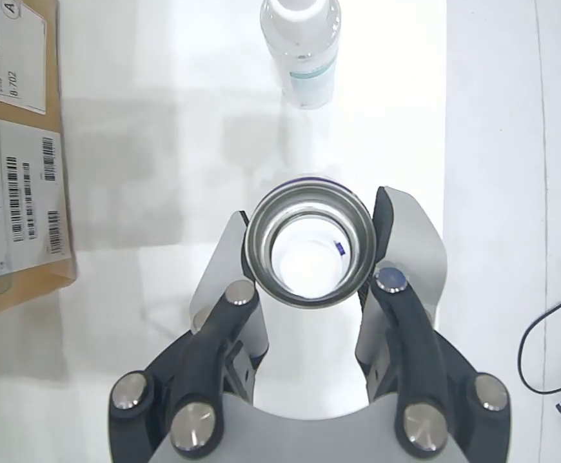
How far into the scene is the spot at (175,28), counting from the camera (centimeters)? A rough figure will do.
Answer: 23 centimeters
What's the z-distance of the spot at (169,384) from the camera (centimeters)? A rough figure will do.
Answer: 8 centimeters
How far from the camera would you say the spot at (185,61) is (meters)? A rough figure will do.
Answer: 0.24 meters
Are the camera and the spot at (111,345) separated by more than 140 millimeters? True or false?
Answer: true
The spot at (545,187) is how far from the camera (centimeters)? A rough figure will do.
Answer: 73 centimeters
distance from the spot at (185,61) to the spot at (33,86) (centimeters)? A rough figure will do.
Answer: 10 centimeters
